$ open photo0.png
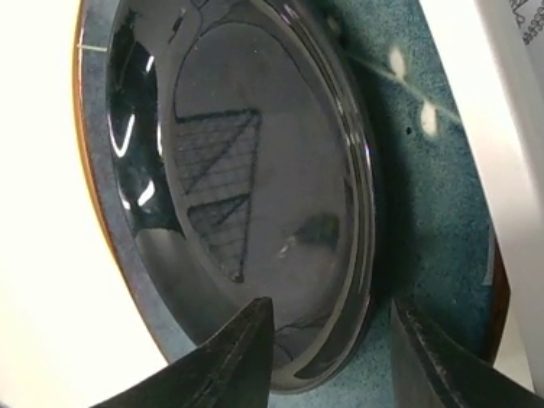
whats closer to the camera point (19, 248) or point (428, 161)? point (428, 161)
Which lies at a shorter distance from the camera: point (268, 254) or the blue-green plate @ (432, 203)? blue-green plate @ (432, 203)
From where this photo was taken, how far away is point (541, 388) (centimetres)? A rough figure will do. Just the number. 9
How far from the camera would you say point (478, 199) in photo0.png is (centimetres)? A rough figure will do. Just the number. 12
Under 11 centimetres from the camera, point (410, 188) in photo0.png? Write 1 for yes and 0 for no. 0
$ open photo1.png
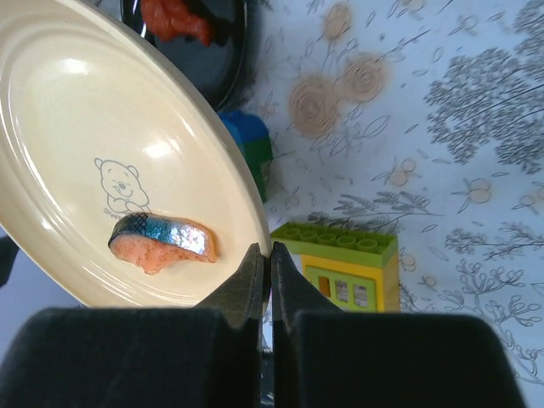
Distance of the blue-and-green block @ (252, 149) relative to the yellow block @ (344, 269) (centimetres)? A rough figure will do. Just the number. 11
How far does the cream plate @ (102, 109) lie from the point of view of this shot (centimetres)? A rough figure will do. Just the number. 15
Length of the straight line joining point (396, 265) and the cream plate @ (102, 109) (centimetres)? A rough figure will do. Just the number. 20
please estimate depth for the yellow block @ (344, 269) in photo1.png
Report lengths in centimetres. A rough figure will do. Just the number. 23
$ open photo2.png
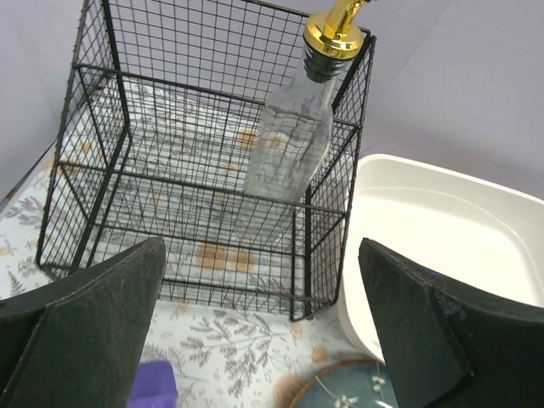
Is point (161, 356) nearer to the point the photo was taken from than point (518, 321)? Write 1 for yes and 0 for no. 0
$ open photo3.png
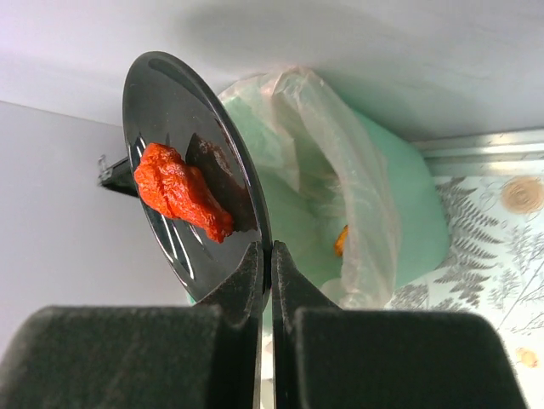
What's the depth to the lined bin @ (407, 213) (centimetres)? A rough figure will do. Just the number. 30
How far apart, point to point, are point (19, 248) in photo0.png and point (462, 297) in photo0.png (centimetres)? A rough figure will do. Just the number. 31
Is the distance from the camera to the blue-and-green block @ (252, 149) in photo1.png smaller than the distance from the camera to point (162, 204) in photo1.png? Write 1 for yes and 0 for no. 0
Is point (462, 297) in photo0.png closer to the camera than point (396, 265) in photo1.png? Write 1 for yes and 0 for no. 1
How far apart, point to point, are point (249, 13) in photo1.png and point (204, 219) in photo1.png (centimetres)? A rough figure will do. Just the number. 17
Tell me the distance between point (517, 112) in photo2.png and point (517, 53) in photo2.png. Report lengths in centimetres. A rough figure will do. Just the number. 9
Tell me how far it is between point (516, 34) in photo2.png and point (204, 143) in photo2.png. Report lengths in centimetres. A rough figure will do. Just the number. 40
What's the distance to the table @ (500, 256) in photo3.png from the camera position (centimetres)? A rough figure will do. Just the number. 38
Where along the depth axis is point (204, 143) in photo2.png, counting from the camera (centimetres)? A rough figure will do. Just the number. 50
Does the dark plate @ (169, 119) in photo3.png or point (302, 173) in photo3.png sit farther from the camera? point (302, 173) in photo3.png
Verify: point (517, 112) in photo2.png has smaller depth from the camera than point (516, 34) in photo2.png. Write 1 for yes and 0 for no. 0
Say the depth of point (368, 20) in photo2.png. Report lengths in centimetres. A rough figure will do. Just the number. 37
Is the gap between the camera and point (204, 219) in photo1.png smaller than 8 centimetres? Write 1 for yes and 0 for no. 0
